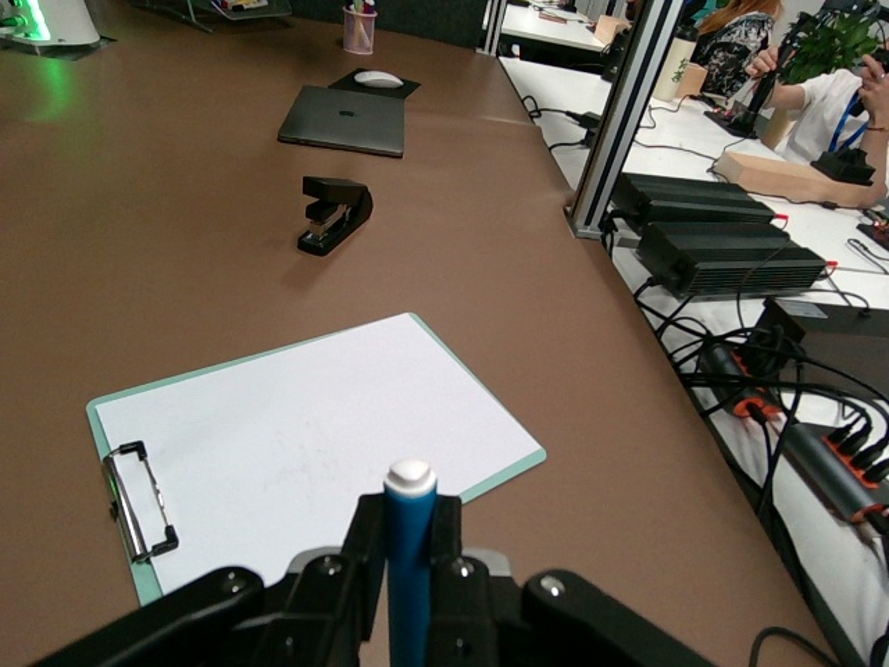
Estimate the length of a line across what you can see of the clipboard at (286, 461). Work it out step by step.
True size ≈ 30.1 cm
Endpoints: (127, 506), (498, 402)
Size in pixels = sqrt((498 - 127)^2 + (506 - 402)^2) = 385 px
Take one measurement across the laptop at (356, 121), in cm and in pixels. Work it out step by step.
True size ≈ 20.9 cm
Endpoints: (289, 112), (403, 128)
Size in pixels = sqrt((403 - 289)^2 + (128 - 112)^2) = 115 px
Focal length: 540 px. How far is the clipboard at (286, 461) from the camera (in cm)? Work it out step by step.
Depth = focal length * true size / size in pixels = 540 * 30.1 / 385 = 42.2 cm
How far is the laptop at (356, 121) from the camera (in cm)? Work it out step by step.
Depth = focal length * true size / size in pixels = 540 * 20.9 / 115 = 98.1 cm
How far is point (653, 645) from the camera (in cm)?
9.4
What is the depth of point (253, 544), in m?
0.355
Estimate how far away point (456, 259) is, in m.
0.693
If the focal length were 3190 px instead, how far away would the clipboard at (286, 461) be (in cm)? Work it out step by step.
Depth = focal length * true size / size in pixels = 3190 * 30.1 / 385 = 249.4 cm
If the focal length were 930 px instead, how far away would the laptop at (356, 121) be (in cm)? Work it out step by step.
Depth = focal length * true size / size in pixels = 930 * 20.9 / 115 = 169.0 cm
